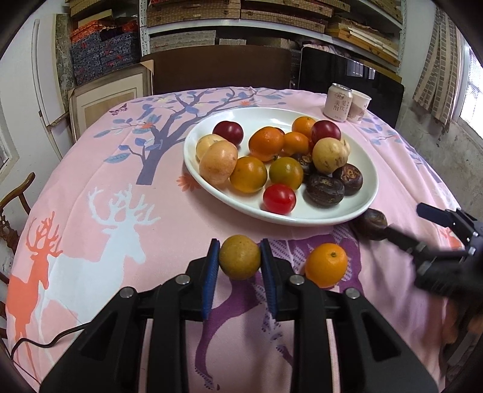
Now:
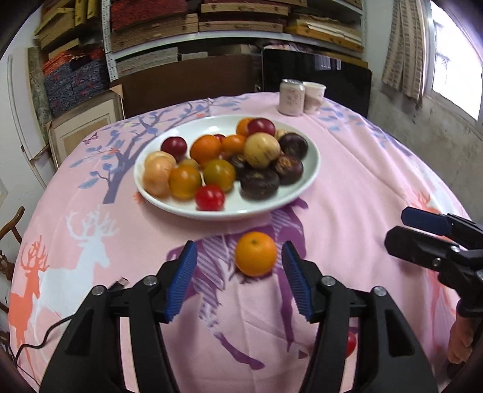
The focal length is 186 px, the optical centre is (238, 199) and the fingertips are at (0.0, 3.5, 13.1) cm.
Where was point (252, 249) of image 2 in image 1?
[328, 261]
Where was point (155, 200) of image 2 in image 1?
[216, 191]
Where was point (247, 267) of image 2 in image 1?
[321, 280]
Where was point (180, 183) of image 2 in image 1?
[246, 176]
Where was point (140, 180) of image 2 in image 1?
[193, 164]
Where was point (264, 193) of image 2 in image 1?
[331, 202]
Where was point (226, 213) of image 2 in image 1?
[297, 218]
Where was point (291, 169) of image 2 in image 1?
[353, 180]
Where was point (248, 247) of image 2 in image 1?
[325, 259]
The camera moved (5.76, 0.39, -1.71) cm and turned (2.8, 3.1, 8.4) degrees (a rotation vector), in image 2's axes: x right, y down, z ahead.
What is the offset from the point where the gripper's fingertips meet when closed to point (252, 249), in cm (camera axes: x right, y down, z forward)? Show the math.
Same point in image 1: (328, 261)
Lens distortion: too large to triangulate
Estimated depth ≈ 13.8 cm
Right of the camera = (x − centre x) × depth / focal length = (252 − 238) × 13.8 / 186 = 1.0 cm
Down from the camera = (y − centre y) × depth / focal length = (249 − 199) × 13.8 / 186 = 3.7 cm
From the fingertips = (right, down, depth) − fingertips = (1.0, 3.7, 13.8) − (0.0, 3.5, 13.1) = (1.0, 0.2, 0.7) cm
Between the fingers? maybe
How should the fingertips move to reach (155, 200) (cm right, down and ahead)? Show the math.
Same point in image 1: (216, 191)
Lens distortion: too large to triangulate
Estimated depth ≈ 17.0 cm
Right of the camera ≈ -8.2 cm
Down from the camera ≈ 0.1 cm
From the fingertips = (right, down, depth) − fingertips = (-8.2, 0.1, 17.0) − (0.0, 3.5, 13.1) = (-8.2, -3.4, 3.9) cm
Between the fingers? no
